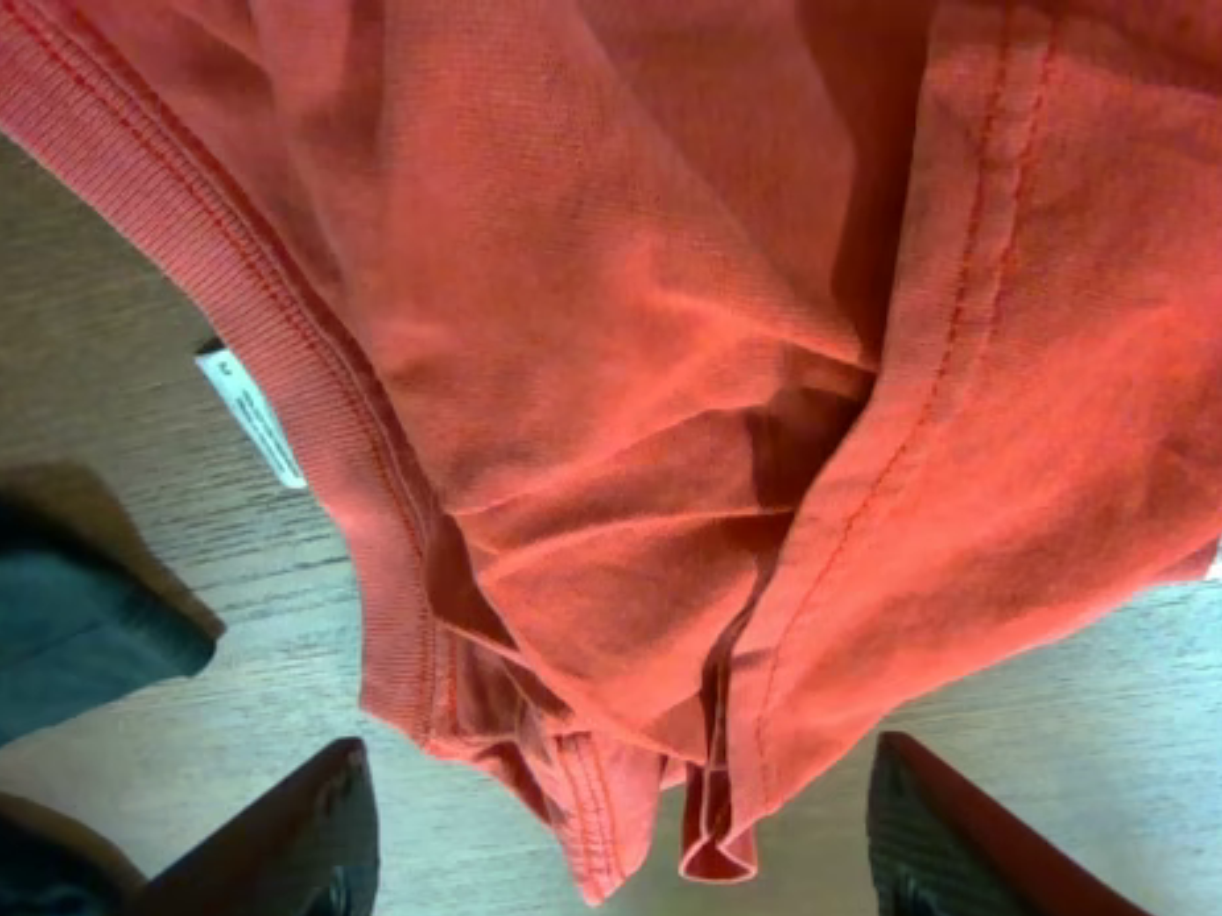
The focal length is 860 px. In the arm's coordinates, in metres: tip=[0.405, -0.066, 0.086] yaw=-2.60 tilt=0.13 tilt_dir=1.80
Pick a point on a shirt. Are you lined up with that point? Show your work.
Shirt: pixel (653, 529)
Spot straight below the gripper: (635, 490)
Gap right in the image ~ 0.003 m
Gap up in the image ~ -0.008 m
Image right, in the arm's axes = (cos(yaw), sin(yaw)) = (cos(-2.60), sin(-2.60)) = (-0.857, -0.516)
Image up, in the arm's axes = (-sin(yaw), cos(yaw)) = (0.516, -0.857)
Move = gap right * image right + gap up * image up = 0.003 * (-0.857, -0.516) + (-0.008) * (0.516, -0.857) = (-0.007, 0.005) m
Goal = tip + move = (0.405, -0.066) + (-0.007, 0.005) = (0.398, -0.061) m
Length of the move = sqrt((-0.007)**2 + 0.005**2) = 0.009 m
Lined up (within 0.02 m)? 0.009 < 0.02, so yes
